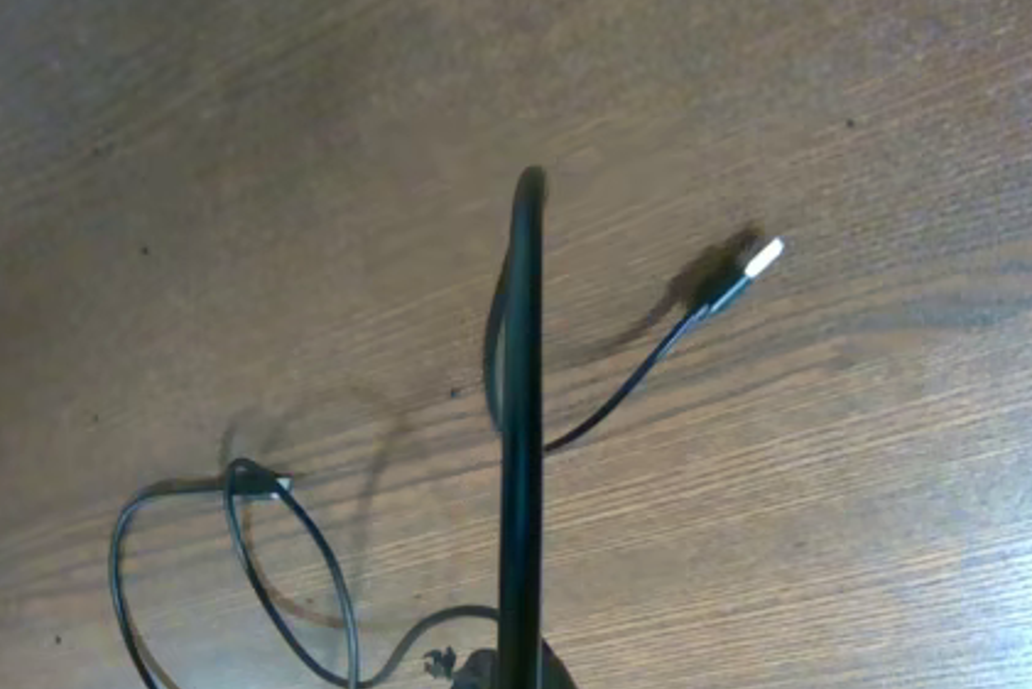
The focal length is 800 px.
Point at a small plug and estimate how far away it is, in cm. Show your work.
Location: (721, 288)
Edge pixels: (695, 313), (770, 238)
Size in pixels = √((770 - 695)² + (313 - 238)²) = 106 px
Physical size ≈ 3.4 cm
Distance = focal length · physical size / size in pixels = 800 · 3.4 / 106 = 25.7 cm
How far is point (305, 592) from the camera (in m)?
0.332
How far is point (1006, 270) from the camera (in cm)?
24.0
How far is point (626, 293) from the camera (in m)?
0.275
